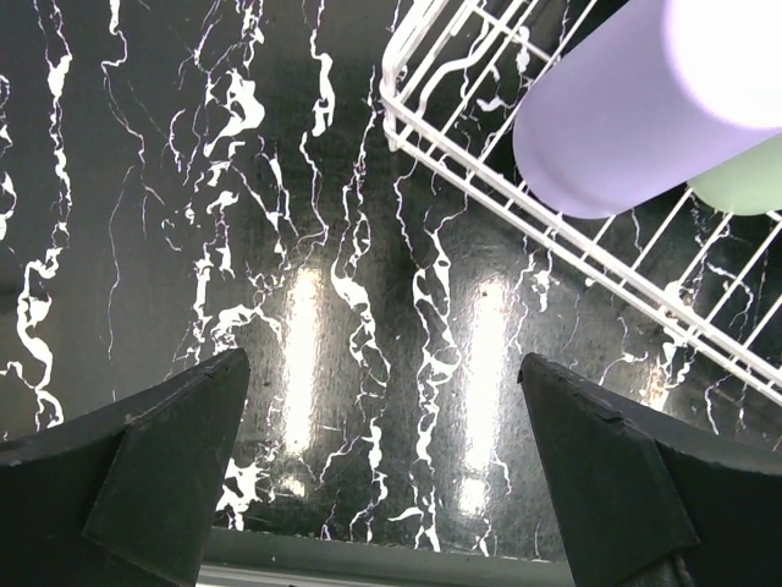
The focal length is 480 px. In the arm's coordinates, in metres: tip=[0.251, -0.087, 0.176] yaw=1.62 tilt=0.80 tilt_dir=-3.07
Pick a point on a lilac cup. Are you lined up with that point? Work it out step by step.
Lilac cup: at (635, 110)
Going straight down, the gripper lands at: (394, 310)
Offset right in the image: about 0.083 m
Offset up in the image: about 0.083 m
Image right, in the arm's axes = (cos(yaw), sin(yaw)) = (cos(1.62), sin(1.62)) = (-0.049, 0.999)
Image up, in the arm's axes = (-sin(yaw), cos(yaw)) = (-0.999, -0.049)
Move = offset right * image right + offset up * image up = 0.083 * (-0.049, 0.999) + 0.083 * (-0.999, -0.049) = (-0.087, 0.079) m
Target = tip + move = (0.251, -0.087) + (-0.087, 0.079) = (0.164, -0.008) m
Length of the move = sqrt((-0.087)^2 + 0.079^2) = 0.118 m
Lined up (within 0.02 m)? 0.118 >= 0.02, so no
